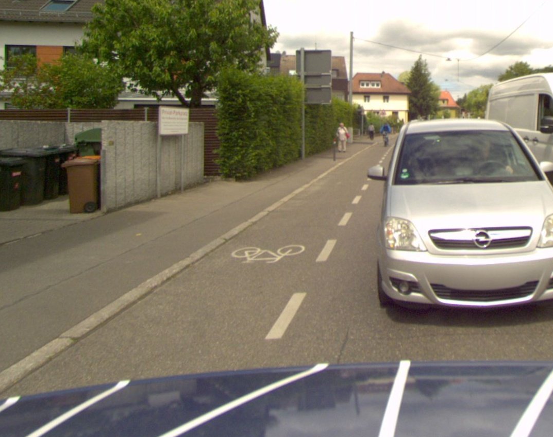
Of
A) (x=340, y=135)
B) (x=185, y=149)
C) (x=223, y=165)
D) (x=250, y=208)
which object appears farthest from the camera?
(x=340, y=135)

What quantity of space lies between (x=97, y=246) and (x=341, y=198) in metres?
5.22

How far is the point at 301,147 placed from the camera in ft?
63.4

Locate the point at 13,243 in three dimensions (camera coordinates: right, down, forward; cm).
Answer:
(-352, 23, 811)

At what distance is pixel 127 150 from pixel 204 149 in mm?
3883

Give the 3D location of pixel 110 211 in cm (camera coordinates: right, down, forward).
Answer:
(-279, -23, 967)

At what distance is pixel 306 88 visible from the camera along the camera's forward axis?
18736 millimetres

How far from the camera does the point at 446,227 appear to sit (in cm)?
358

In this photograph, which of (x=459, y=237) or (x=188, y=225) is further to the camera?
(x=188, y=225)

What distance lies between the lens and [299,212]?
9636 millimetres

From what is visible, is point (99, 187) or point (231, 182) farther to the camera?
point (231, 182)

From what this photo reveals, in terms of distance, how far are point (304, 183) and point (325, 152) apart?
11521mm

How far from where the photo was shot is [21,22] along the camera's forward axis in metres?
25.8

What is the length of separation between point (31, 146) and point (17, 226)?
11.0ft

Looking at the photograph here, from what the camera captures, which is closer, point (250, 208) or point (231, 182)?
point (250, 208)

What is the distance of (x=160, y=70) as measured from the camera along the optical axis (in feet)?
43.3

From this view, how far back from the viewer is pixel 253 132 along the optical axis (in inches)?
513

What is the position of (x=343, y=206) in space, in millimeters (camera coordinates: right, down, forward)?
(1452, -244, 9983)

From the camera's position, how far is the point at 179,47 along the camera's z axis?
13331mm

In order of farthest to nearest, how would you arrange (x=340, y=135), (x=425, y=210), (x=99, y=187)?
(x=340, y=135), (x=99, y=187), (x=425, y=210)

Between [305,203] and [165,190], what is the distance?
120 inches

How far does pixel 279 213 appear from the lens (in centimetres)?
959

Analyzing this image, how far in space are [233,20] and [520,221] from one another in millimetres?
11093
